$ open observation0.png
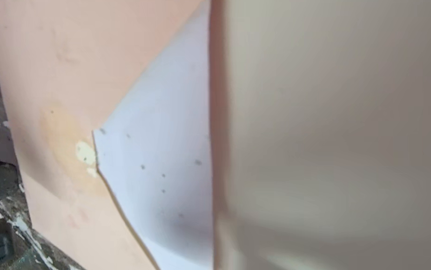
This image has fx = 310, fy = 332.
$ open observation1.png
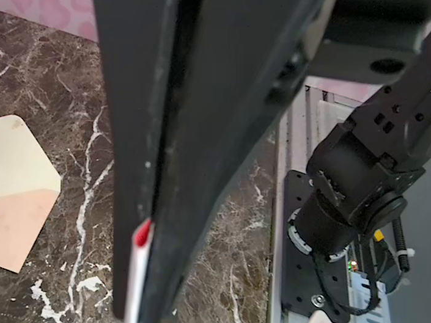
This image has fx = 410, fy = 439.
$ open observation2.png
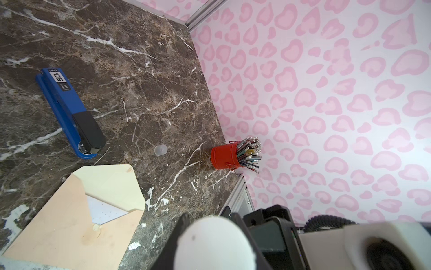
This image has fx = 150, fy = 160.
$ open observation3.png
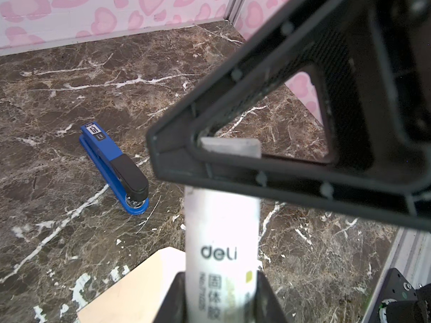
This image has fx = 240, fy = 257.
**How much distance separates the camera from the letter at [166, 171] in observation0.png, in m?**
about 0.100 m

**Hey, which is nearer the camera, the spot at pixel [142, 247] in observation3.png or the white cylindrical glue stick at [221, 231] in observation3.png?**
the white cylindrical glue stick at [221, 231] in observation3.png

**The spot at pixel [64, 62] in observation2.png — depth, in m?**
about 0.287 m

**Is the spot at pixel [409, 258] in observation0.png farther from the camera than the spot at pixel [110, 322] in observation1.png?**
no

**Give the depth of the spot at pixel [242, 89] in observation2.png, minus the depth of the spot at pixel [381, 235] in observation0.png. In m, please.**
0.605 m

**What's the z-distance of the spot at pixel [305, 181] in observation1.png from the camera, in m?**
about 0.583 m

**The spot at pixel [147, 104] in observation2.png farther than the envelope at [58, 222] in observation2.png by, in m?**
about 0.177 m

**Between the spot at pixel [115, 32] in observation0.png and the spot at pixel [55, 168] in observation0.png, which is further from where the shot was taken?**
the spot at pixel [55, 168] in observation0.png

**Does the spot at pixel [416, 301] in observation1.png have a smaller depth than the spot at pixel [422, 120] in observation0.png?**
no

